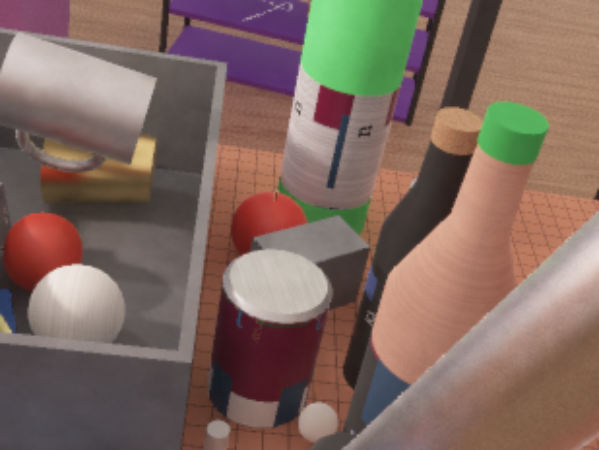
depth order pixel (311,51) vs the ball at pixel (76,305) - farther	pixel (311,51)
closer: pixel (305,200) or the mug at pixel (70,103)	mug at pixel (70,103)
farther object (pixel (539,321) | the bottle at pixel (353,63))	bottle at pixel (353,63)
pixel (113,336) camera range (m)	0.641
depth to pixel (41,231) (m)	0.672
measured depth of pixel (320,47) (m)	0.724
